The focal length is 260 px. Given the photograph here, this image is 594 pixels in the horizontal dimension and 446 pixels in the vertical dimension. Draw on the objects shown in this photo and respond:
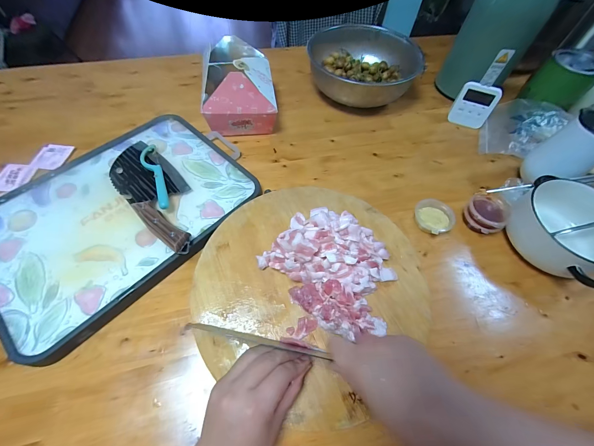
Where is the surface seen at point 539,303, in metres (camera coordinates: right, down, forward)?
(0.359, 0.118, 0.387)

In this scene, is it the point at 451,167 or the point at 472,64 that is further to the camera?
the point at 472,64

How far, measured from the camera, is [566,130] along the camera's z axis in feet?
1.38

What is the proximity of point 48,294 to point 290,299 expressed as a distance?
32.4 centimetres

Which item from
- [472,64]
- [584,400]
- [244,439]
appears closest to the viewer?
[244,439]

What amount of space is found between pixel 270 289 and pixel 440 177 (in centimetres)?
38.3

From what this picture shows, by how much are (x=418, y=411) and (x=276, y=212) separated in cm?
29.5

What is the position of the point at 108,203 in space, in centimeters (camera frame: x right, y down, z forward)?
(-30.5, -3.1, 42.5)

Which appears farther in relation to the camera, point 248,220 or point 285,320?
point 248,220

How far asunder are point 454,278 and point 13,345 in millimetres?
592

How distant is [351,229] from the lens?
1.231ft

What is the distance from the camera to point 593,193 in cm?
40.0

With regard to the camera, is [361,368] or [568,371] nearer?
[361,368]

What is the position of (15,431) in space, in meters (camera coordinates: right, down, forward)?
(-0.311, 0.230, 0.289)

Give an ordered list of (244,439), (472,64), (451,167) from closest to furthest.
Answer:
1. (244,439)
2. (451,167)
3. (472,64)

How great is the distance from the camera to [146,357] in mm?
332

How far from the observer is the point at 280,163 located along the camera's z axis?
50.9 cm

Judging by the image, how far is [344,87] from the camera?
56.3 cm

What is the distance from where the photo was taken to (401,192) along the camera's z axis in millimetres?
480

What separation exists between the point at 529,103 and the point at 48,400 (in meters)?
0.94

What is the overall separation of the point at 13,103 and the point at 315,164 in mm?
671

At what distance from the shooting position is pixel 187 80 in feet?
2.07

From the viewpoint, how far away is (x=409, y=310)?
354 millimetres
